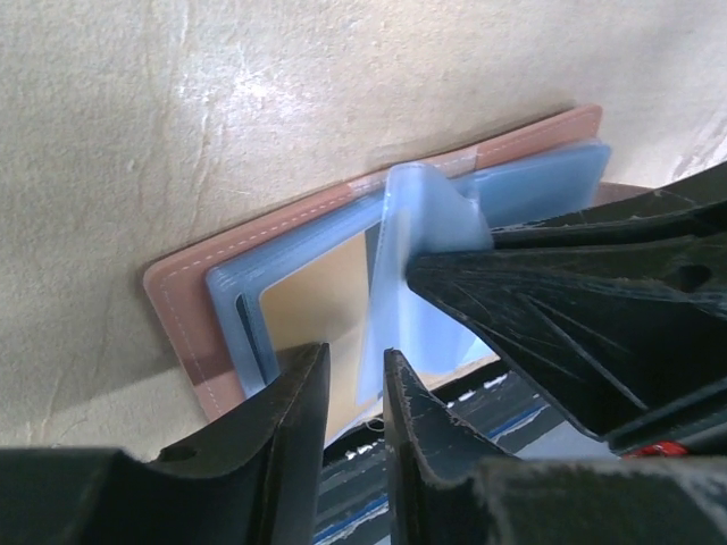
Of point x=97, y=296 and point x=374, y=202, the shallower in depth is point x=97, y=296.
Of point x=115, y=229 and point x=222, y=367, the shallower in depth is point x=115, y=229.
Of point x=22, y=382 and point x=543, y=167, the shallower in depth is point x=22, y=382.
